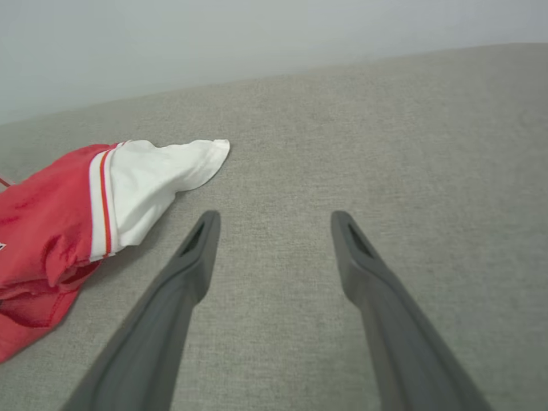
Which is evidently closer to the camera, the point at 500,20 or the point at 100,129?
the point at 100,129

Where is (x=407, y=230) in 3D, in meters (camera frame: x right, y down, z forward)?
(0.096, 0.018, 0.200)

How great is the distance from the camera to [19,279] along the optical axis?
18.3 centimetres

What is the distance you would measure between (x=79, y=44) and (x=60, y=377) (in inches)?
20.87

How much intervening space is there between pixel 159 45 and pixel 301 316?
1.640 ft

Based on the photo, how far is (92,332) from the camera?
7.89 inches

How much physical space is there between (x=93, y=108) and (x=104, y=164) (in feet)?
0.729

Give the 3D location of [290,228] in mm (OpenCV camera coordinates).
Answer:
(13, 17, 215)

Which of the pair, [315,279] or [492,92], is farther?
[492,92]

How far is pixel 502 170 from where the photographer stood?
215 mm

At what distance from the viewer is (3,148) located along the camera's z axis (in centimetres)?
37.8

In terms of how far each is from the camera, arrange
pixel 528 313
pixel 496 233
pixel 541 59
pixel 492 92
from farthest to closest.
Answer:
pixel 541 59 > pixel 492 92 > pixel 496 233 > pixel 528 313

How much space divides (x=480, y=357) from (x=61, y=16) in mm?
674

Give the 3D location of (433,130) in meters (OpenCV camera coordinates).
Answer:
(0.142, -0.067, 0.246)

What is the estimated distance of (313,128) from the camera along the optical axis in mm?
273

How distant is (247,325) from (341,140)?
0.176 m

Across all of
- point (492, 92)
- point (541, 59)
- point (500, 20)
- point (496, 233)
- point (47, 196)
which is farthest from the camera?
point (500, 20)

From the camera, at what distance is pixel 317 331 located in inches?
6.93

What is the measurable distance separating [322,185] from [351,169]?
29 millimetres

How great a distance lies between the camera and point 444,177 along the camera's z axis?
0.219 meters

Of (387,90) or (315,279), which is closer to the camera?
(315,279)

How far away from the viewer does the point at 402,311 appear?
0.231 feet

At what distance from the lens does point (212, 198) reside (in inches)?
9.61
